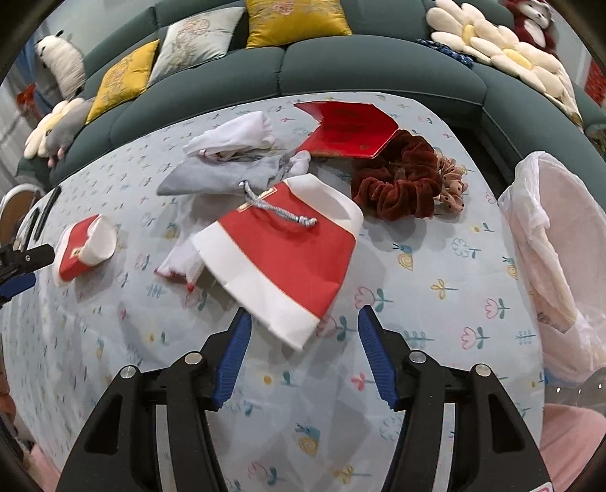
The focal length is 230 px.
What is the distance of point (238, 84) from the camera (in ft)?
1.804

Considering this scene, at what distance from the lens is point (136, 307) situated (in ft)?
0.521

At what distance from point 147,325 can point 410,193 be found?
0.218m

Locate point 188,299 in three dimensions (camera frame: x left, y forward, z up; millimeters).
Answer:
(86, 158, -33)

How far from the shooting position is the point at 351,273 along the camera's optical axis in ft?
0.502

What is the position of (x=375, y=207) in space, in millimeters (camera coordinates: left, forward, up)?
(-51, 162, 34)

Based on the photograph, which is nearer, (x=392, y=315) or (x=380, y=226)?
(x=392, y=315)

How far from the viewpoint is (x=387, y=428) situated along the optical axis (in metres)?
0.103

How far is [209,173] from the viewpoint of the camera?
0.165m

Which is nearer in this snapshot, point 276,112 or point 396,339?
point 396,339

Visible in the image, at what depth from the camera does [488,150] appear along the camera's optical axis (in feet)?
1.938

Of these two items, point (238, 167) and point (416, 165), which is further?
point (238, 167)

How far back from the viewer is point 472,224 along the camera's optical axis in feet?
0.516

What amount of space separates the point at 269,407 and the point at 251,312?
63mm

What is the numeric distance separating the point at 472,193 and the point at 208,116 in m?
0.362

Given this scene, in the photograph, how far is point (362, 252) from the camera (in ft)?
0.522

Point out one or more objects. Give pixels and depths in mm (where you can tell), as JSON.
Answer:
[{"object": "dark red scrunchie", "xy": [398, 182], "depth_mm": 149}, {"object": "red envelope", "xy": [349, 129], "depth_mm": 187}, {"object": "white plastic bag", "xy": [545, 235]}, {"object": "grey cloth pouch", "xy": [224, 174], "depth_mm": 163}, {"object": "small spotted scrunchie", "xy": [451, 182], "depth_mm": 161}, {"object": "larger red-and-white paper bag", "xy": [280, 257], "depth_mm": 127}]
